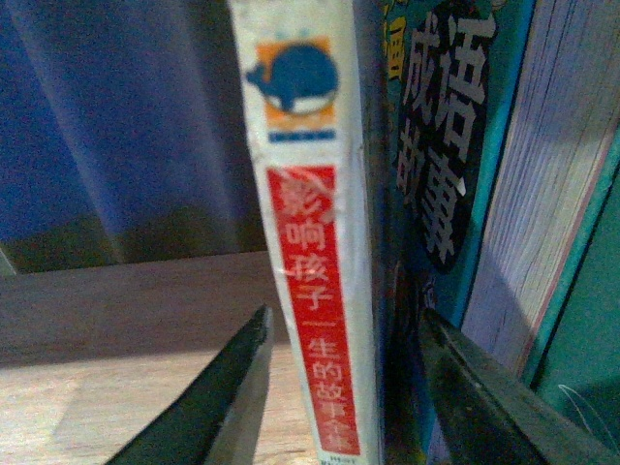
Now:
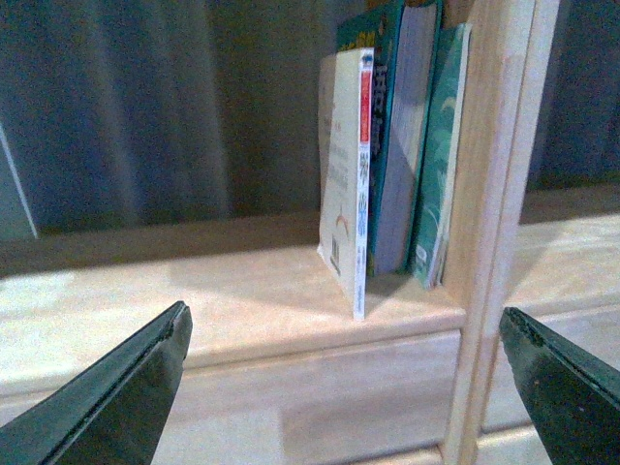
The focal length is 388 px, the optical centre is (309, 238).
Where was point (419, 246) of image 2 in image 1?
hidden
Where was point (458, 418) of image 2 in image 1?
out of view
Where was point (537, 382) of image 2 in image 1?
on the gripper
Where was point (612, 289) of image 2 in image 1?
out of view
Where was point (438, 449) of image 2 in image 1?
out of view
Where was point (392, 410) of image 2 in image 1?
out of view
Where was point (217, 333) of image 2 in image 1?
out of view
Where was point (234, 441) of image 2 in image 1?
out of view
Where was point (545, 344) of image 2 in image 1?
on the gripper
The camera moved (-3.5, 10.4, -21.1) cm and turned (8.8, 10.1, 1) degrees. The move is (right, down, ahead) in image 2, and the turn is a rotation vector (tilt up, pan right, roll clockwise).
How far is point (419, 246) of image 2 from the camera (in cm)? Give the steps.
Same point in image 1: hidden, so can't triangulate
Estimated depth ~ 37.1 cm
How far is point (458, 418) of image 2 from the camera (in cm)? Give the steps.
Same point in image 1: out of view, so can't triangulate
Estimated depth ~ 37.6 cm
